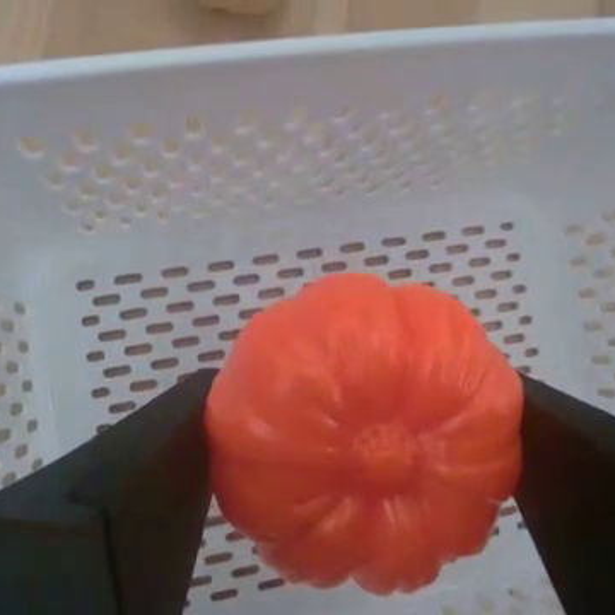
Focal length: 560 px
1. Would you say the orange toy pumpkin is less than 4.6 cm from the gripper's fingertips?
yep
